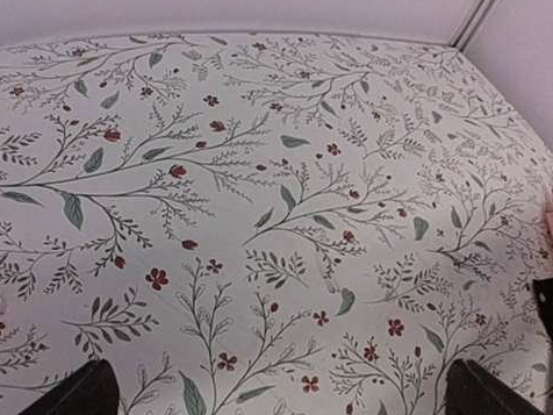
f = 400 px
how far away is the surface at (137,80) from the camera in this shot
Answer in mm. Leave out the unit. 398
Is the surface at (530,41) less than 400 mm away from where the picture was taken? Nope
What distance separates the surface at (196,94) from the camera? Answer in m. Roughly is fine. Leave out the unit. 0.41
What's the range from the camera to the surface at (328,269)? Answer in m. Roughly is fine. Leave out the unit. 0.33
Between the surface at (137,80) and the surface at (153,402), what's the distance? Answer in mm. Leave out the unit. 322
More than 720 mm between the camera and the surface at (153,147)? Nope
